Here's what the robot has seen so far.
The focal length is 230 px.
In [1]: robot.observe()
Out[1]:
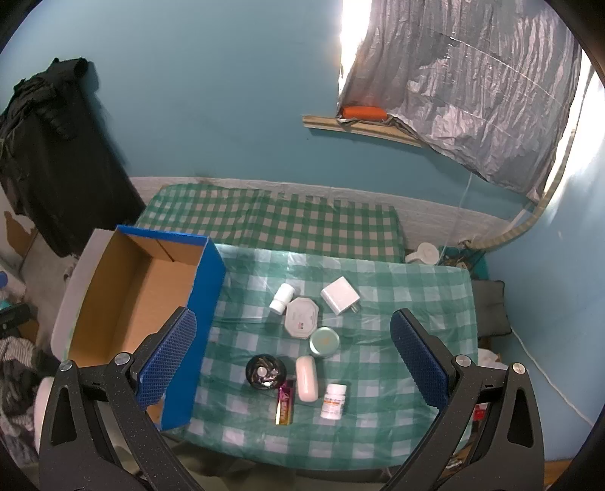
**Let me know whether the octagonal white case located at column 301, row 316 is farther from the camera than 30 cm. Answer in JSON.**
{"estimate": true}

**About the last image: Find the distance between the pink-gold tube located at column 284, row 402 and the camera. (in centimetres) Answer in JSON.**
{"estimate_cm": 30.1}

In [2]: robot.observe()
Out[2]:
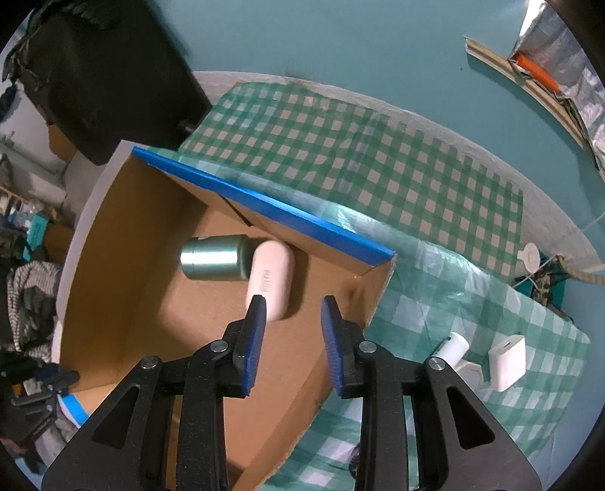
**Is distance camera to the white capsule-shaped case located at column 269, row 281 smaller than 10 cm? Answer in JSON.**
{"estimate": false}

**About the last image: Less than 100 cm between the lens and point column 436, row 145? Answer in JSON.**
{"estimate": true}

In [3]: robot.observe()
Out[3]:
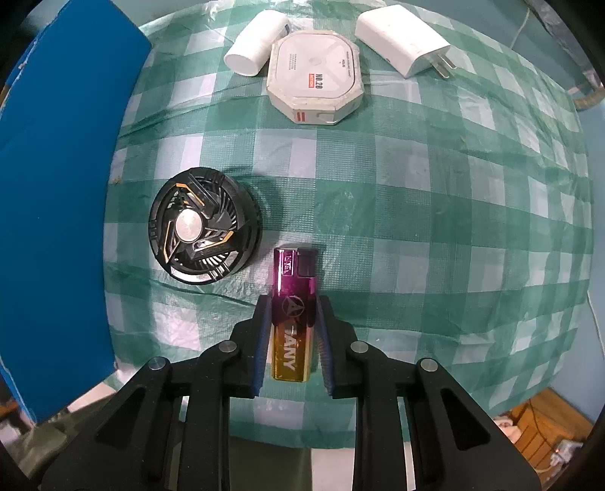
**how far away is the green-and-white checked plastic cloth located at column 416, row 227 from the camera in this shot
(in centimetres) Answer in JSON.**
{"estimate_cm": 12.1}

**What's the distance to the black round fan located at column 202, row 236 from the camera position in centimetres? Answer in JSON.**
{"estimate_cm": 10.2}

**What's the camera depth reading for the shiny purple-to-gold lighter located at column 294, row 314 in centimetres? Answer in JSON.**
{"estimate_cm": 11.5}

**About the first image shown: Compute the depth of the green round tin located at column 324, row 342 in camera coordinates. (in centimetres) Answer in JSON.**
{"estimate_cm": 30.8}

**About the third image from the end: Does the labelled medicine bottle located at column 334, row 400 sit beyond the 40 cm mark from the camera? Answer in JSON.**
{"estimate": false}

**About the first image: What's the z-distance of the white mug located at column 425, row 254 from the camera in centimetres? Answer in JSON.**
{"estimate_cm": 96.2}

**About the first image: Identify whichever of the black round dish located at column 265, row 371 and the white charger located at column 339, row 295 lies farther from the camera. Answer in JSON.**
{"estimate": "white charger"}

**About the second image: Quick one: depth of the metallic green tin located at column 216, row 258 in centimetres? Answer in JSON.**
{"estimate_cm": 19.8}

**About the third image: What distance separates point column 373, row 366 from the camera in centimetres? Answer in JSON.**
{"estimate_cm": 6.4}

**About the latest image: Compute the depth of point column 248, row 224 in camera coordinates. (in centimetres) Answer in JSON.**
{"estimate_cm": 10.8}

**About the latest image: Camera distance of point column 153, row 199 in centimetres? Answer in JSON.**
{"estimate_cm": 13.3}

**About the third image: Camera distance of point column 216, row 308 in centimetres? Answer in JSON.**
{"estimate_cm": 13.3}

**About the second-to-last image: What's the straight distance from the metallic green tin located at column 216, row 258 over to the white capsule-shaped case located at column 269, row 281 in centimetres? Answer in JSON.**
{"estimate_cm": 5.2}

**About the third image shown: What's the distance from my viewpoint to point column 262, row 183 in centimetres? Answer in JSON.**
{"estimate_cm": 12.7}

